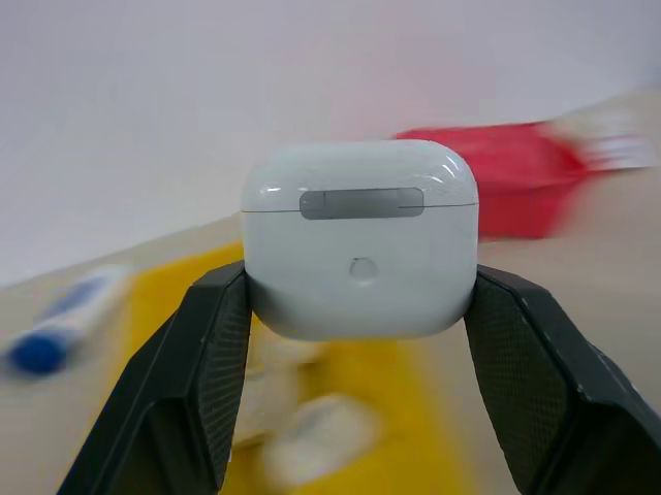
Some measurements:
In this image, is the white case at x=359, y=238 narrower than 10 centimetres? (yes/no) yes
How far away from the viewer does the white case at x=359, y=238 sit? approximately 0.087 metres
